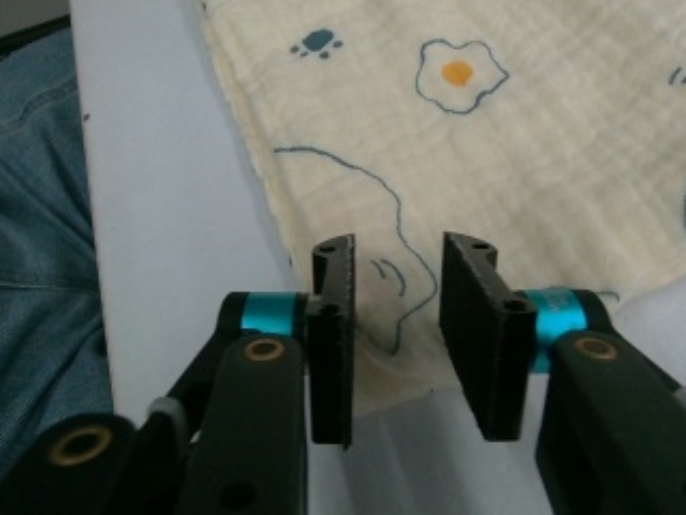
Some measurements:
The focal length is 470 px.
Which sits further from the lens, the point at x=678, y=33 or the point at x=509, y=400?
The point at x=678, y=33.
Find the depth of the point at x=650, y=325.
The camera is 10.5 centimeters from the point at x=650, y=325.
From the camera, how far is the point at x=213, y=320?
12.6 centimeters or so.
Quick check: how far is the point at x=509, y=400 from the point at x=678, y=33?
I get 13.8 centimeters.
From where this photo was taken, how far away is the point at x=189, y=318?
It's about 12.8 centimeters away.
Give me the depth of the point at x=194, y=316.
It's roughly 12.8 centimeters from the lens.
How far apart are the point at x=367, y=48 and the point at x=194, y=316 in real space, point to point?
Roughly 10.6 centimeters in a straight line.
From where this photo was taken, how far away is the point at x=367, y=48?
Depth: 16.1 centimeters.
